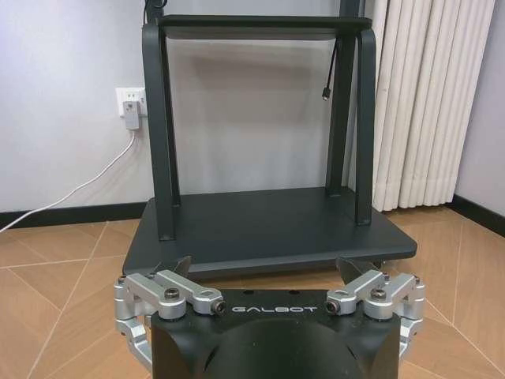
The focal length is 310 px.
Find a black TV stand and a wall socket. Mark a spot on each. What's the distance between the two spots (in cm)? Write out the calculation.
Black TV stand: pixel (233, 233), depth ~ 80.8 cm
Wall socket: pixel (125, 94), depth ~ 92.8 cm
Gap in the image plane ~ 52.3 cm
Depth gap = 92.8 - 80.8 = 12.0 cm
Distance = sqrt(gap in the image plane**2 + depth gap**2) = sqrt(52.3**2 + 12.0**2) = 53.7 cm
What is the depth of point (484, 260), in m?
0.84
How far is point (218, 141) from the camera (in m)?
1.04
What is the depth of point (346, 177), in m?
1.11
